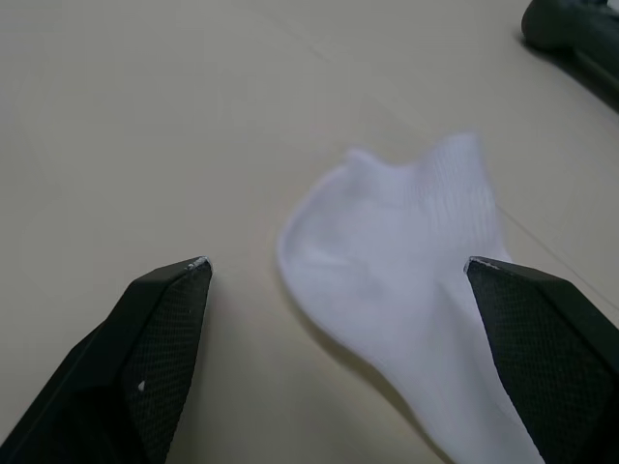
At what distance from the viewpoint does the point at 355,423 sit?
0.333 ft

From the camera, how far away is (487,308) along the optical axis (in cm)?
9.2

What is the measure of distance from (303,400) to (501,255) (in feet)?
0.33

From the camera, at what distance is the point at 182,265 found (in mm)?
92

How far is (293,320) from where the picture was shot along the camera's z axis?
4.44 inches

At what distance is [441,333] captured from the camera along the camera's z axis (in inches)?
4.80

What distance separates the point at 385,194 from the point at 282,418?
0.09 meters

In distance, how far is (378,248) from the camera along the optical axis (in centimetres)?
13.7

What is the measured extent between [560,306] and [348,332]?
60mm

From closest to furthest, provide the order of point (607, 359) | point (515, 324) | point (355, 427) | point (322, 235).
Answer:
point (607, 359)
point (515, 324)
point (355, 427)
point (322, 235)

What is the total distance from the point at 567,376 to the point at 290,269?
77 millimetres

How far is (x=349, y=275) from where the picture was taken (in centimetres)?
12.5

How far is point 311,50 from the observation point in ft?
0.71

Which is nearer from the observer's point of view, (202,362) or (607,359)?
(607,359)

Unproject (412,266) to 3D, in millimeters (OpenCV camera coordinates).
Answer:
(37, 13, 137)

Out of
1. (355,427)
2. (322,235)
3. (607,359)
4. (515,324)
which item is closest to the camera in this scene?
(607,359)

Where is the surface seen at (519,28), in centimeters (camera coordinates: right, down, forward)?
(20.1, -19.2, 35.5)

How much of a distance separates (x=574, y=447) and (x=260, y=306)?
0.256ft

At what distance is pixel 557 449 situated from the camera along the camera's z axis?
65 mm

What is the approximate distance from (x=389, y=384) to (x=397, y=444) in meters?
0.01

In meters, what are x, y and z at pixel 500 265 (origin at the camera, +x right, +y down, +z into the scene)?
(0.046, 0.008, 0.091)

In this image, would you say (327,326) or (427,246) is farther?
(427,246)

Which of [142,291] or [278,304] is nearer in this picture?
[142,291]
